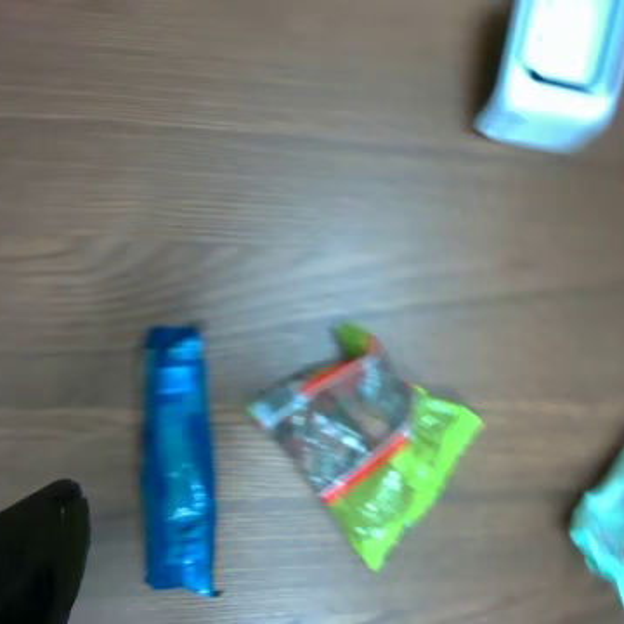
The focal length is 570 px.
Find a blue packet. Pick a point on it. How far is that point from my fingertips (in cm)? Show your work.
Where the fingertips would meet: at (344, 511), depth ≈ 9.5 cm
Blue packet: at (177, 479), depth ≈ 37.9 cm
Forward = object depth − fingertip depth = 37.9 − 9.5 = 28.4 cm
Right of the fingertips ≈ -11.6 cm
Down from the fingertips ≈ 7.9 cm
Distance = √(forward² + right² + down²) = √(28.4² + (-11.6)² + 7.9²) = 31.7 cm
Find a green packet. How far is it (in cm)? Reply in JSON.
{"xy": [373, 435], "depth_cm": 40.4}
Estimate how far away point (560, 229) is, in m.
0.495
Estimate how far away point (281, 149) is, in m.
0.446
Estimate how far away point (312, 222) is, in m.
0.448
